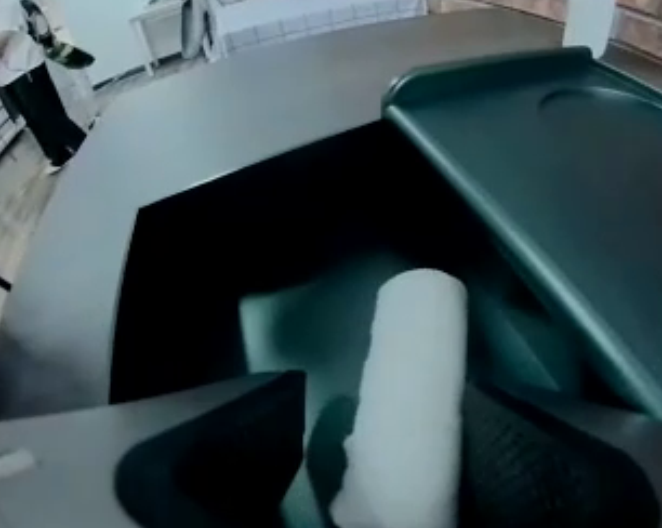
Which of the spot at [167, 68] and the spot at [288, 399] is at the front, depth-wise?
the spot at [288, 399]
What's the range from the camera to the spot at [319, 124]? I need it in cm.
27.1 cm
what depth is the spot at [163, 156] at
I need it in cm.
29.1 cm
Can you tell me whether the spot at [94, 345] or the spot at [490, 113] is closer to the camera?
the spot at [490, 113]
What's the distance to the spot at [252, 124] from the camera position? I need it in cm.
29.7 cm
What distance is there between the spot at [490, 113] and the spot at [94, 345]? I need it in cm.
23.4 cm
